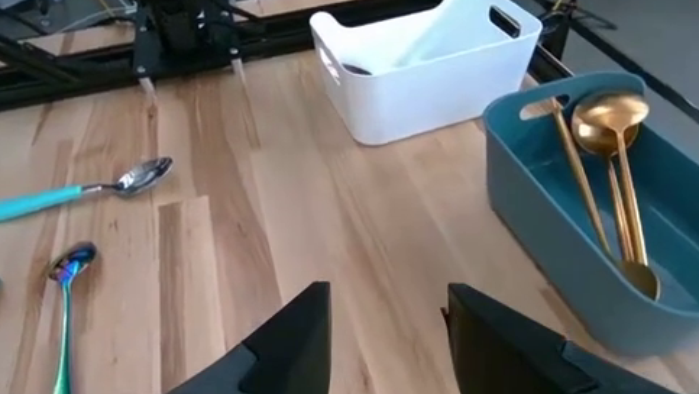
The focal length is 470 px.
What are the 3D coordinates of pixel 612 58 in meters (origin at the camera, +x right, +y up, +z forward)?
(1.150, 0.602, 2.060)

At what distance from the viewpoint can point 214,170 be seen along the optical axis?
44.8 centimetres

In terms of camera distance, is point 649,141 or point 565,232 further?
point 649,141

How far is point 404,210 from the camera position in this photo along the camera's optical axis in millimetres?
396

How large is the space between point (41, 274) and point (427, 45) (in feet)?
1.437

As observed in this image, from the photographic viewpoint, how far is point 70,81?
542mm

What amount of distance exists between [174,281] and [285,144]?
17.7 cm

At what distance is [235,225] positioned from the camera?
15.59 inches

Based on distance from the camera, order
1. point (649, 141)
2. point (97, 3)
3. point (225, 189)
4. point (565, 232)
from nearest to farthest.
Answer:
1. point (565, 232)
2. point (649, 141)
3. point (225, 189)
4. point (97, 3)

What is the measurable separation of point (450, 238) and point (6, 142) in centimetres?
47.3

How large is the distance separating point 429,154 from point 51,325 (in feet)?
1.112

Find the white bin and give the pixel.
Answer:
(421, 52)

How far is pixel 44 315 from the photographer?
0.343 metres

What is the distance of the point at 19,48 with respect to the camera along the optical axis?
0.513 m

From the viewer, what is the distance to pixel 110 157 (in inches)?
18.55

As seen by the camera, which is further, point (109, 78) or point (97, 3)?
point (97, 3)

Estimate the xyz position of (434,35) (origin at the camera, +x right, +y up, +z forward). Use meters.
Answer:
(0.095, 0.180, 0.531)

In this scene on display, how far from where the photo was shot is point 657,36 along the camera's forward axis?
218.1 cm
